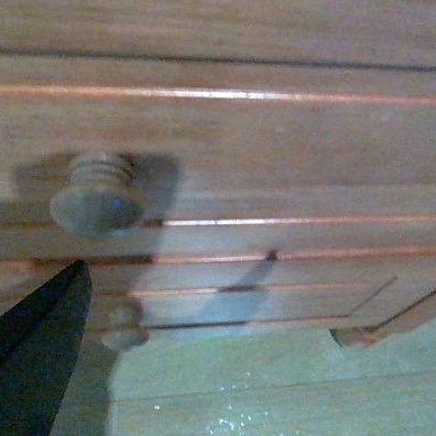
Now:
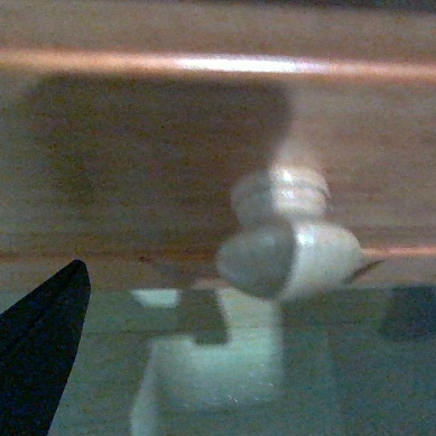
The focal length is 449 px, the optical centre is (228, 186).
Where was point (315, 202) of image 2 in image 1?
moved
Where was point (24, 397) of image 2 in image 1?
on the gripper
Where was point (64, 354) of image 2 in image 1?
on the gripper
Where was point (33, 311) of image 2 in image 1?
on the gripper
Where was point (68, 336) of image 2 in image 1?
on the gripper
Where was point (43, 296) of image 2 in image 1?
on the gripper
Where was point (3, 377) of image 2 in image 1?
on the gripper
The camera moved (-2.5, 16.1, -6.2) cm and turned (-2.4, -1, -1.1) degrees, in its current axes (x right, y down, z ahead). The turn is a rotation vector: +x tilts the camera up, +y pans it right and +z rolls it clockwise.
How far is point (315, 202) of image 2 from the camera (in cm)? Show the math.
Match in image 1: it moved, so can't triangulate
Depth: about 7.8 cm
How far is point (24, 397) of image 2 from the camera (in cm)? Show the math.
Match in image 1: it moves with the camera, so can't triangulate
Depth: about 7.6 cm
